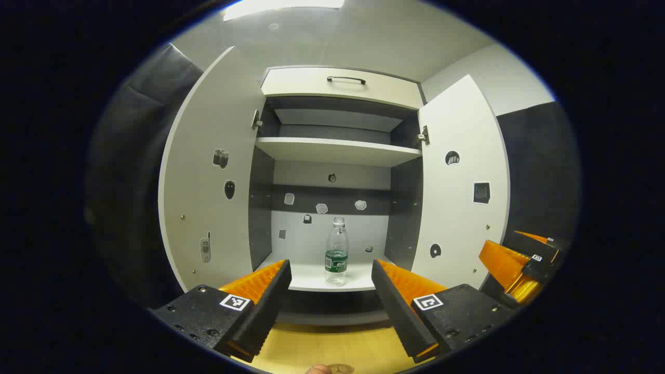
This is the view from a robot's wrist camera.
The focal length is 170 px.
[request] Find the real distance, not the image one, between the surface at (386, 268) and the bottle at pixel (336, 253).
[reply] 29.2 cm
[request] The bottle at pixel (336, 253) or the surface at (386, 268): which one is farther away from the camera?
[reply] The bottle at pixel (336, 253)
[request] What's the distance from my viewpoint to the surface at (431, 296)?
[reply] 6.3 cm
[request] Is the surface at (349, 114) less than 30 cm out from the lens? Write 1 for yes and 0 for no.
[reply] 0
